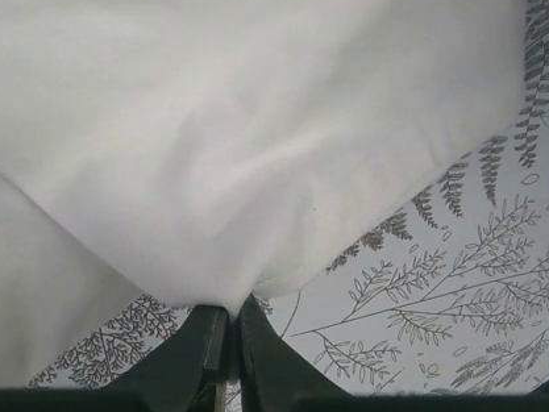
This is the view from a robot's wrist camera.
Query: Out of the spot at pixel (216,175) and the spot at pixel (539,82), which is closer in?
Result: I'd say the spot at pixel (216,175).
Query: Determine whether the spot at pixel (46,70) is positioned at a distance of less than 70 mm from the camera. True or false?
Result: false
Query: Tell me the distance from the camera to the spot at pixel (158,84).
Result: Estimated at 150 mm.
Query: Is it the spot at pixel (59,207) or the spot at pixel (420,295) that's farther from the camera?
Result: It's the spot at pixel (420,295).
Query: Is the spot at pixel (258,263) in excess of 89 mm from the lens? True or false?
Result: true
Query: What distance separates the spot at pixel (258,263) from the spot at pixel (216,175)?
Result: Straight line: 29 mm.
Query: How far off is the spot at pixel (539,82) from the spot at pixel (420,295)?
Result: Roughly 102 mm.
